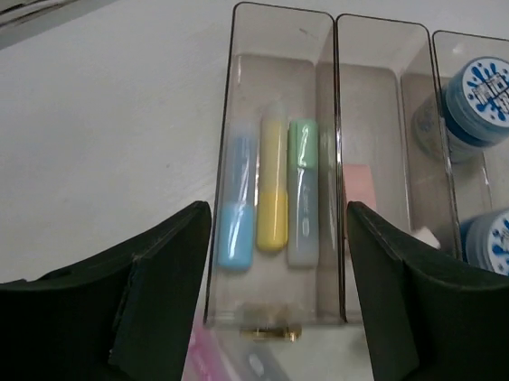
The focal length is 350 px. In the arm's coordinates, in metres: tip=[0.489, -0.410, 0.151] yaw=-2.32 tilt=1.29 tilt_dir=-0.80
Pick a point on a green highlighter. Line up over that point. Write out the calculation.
Green highlighter: pixel (302, 136)
Where the gripper would land: (258, 253)
Gap right in the image ≈ 0.030 m
Gap up in the image ≈ 0.087 m
Image right, in the arm's axes = (cos(yaw), sin(yaw)) = (cos(-2.32), sin(-2.32)) = (-0.681, -0.732)
Image up, in the arm's axes = (-sin(yaw), cos(yaw)) = (0.732, -0.681)
Move = gap right × image right + gap up × image up = 0.030 × (-0.681, -0.732) + 0.087 × (0.732, -0.681) = (0.043, -0.081) m
New position = tip + move = (0.489, -0.410) + (0.043, -0.081) = (0.532, -0.491) m
Length of the move = √(0.043² + (-0.081)²) = 0.092 m
Lined up before the move (within 0.02 m)? 0.092 ≥ 0.02, so no
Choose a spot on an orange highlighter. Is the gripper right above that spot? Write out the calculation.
Orange highlighter: pixel (272, 207)
Where the gripper would land: (258, 253)
Gap right in the image ≈ 0.008 m
Gap up in the image ≈ 0.029 m
Image right, in the arm's axes = (cos(yaw), sin(yaw)) = (cos(-2.32), sin(-2.32)) = (-0.681, -0.732)
Image up, in the arm's axes = (-sin(yaw), cos(yaw)) = (0.732, -0.681)
Move = gap right × image right + gap up × image up = 0.008 × (-0.681, -0.732) + 0.029 × (0.732, -0.681) = (0.016, -0.026) m
New position = tip + move = (0.489, -0.410) + (0.016, -0.026) = (0.505, -0.436) m
Length of the move = √(0.016² + (-0.026)²) = 0.031 m
Lined up (within 0.02 m)? 0.031 ≥ 0.02, so no
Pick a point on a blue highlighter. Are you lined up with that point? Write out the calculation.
Blue highlighter: pixel (236, 232)
Where the gripper would land: (258, 253)
Gap right in the image ≈ -0.017 m
Gap up in the image ≈ 0.011 m
Image right, in the arm's axes = (cos(yaw), sin(yaw)) = (cos(-2.32), sin(-2.32)) = (-0.681, -0.732)
Image up, in the arm's axes = (-sin(yaw), cos(yaw)) = (0.732, -0.681)
Move = gap right × image right + gap up × image up = -0.017 × (-0.681, -0.732) + 0.011 × (0.732, -0.681) = (0.020, 0.005) m
New position = tip + move = (0.489, -0.410) + (0.020, 0.005) = (0.509, -0.405) m
Length of the move = √(0.020² + 0.005²) = 0.021 m
Lined up (within 0.02 m)? 0.021 ≥ 0.02, so no
